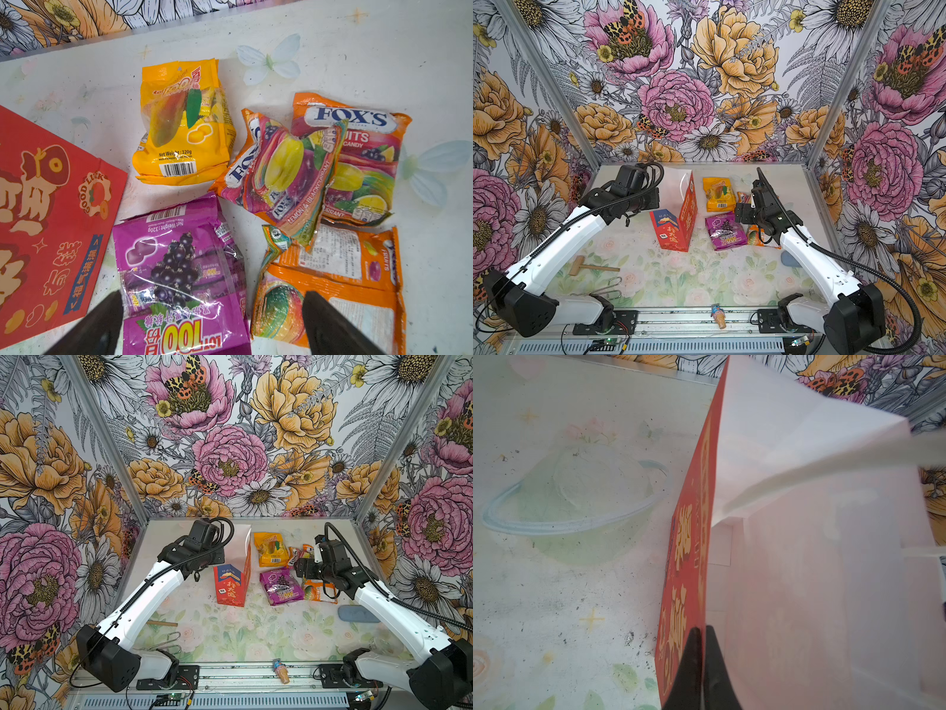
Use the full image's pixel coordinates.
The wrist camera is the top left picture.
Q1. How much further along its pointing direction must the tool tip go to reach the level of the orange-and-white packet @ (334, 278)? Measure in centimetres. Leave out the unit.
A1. 8.0

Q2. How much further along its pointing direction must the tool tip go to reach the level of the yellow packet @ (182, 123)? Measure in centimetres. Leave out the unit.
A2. 20.9

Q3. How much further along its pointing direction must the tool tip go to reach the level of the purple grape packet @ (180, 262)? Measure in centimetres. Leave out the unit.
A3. 10.2

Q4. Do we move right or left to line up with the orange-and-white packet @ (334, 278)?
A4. right

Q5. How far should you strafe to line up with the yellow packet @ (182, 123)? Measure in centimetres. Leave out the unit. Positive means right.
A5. -3.6

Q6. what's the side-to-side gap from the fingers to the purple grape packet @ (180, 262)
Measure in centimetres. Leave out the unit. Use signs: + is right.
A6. -3.4

